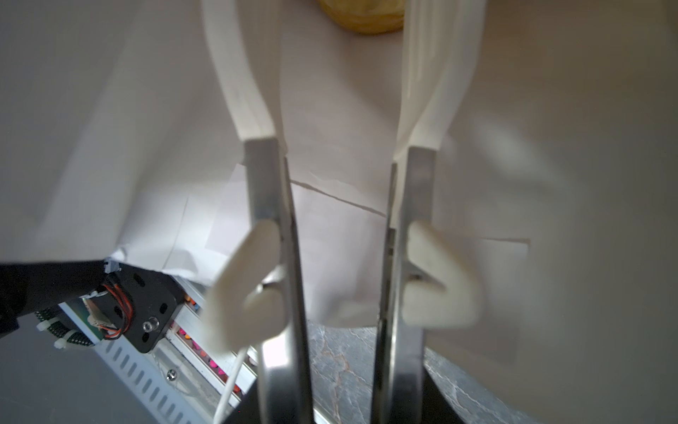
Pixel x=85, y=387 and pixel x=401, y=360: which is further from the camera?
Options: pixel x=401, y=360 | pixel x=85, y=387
pixel x=85, y=387
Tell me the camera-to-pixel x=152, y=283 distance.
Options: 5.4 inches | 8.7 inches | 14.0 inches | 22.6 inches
8.7 inches
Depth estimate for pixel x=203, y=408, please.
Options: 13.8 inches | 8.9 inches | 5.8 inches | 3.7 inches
8.9 inches
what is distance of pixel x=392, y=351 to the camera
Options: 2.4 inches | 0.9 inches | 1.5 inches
2.4 inches
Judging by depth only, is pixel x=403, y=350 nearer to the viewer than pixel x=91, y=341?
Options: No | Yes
Yes
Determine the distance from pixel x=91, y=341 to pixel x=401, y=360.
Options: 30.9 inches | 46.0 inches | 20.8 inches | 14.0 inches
14.0 inches
